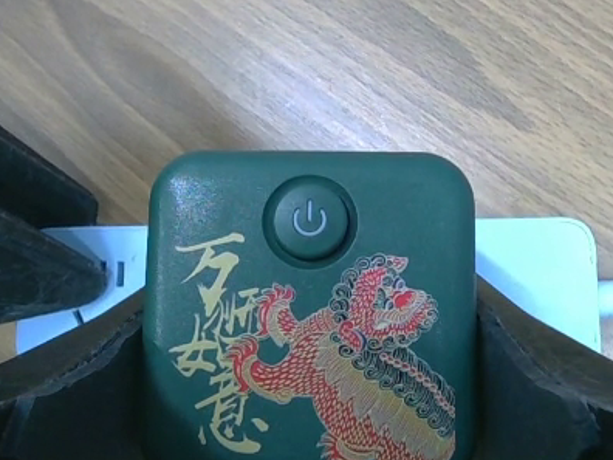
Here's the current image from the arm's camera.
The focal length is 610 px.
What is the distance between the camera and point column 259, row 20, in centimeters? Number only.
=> 21.9
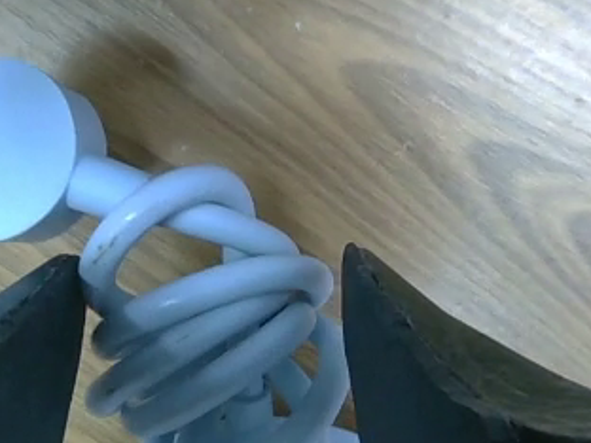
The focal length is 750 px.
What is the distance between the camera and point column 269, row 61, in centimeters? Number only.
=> 18.5
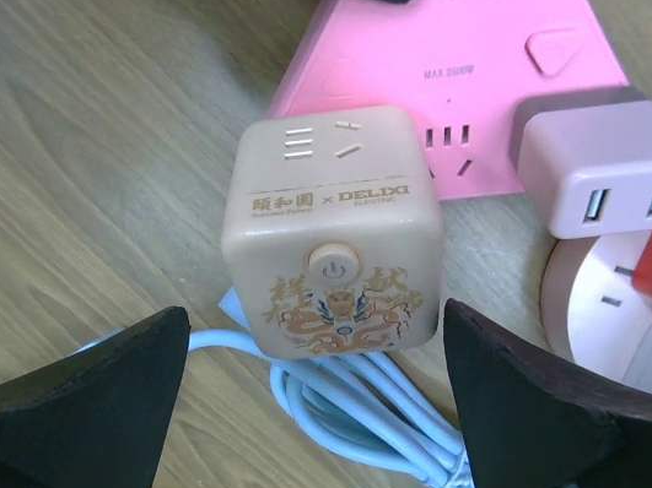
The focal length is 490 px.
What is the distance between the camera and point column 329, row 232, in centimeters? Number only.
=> 11.6
